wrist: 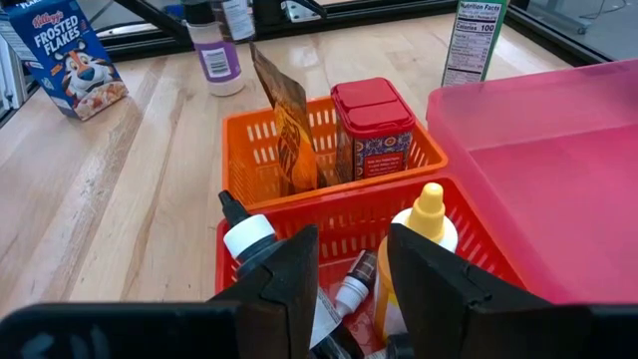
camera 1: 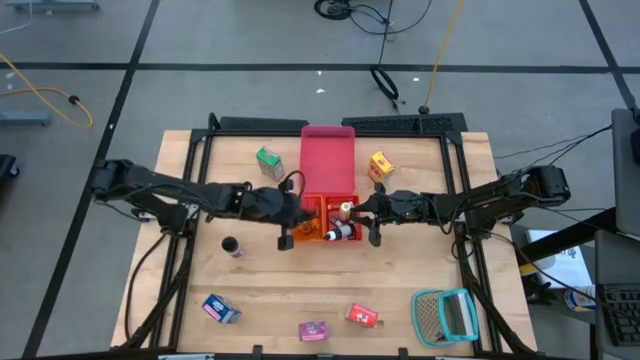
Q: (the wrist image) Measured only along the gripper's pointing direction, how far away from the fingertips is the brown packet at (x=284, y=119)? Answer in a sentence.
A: The axial distance from the jaws to the brown packet at (x=284, y=119) is 10.7 centimeters.
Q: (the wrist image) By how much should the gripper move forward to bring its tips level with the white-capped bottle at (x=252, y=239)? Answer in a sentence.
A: For the fingertips to be even with the white-capped bottle at (x=252, y=239), the arm must advance 4.7 centimeters.
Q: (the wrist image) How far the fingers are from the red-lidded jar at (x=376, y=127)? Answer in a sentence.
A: Distance from the claw tips to the red-lidded jar at (x=376, y=127) is estimated at 11.7 centimeters.
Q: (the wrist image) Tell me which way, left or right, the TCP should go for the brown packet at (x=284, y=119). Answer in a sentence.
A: The brown packet at (x=284, y=119) is positioned to the gripper's left.
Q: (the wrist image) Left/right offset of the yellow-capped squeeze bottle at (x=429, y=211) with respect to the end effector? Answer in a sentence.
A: Relative to the jaws, the side-to-side position of the yellow-capped squeeze bottle at (x=429, y=211) is 2.9 centimeters right.
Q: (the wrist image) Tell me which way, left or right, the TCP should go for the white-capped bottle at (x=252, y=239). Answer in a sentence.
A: The white-capped bottle at (x=252, y=239) lies to the gripper's left.
